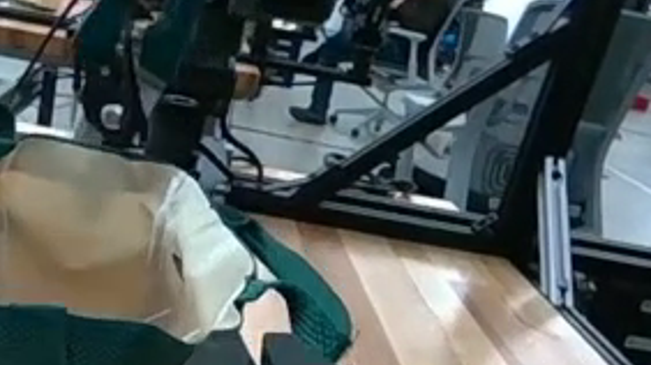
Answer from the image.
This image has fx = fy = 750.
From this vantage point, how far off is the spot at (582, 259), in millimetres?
About 850 mm from the camera.

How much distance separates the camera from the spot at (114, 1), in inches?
14.2 in, roughly.

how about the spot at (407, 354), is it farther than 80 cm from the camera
No.

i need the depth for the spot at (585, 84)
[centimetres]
About 79.1 cm.

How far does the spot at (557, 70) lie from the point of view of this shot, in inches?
Maybe 30.9 in.

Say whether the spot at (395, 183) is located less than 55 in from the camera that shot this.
Yes.

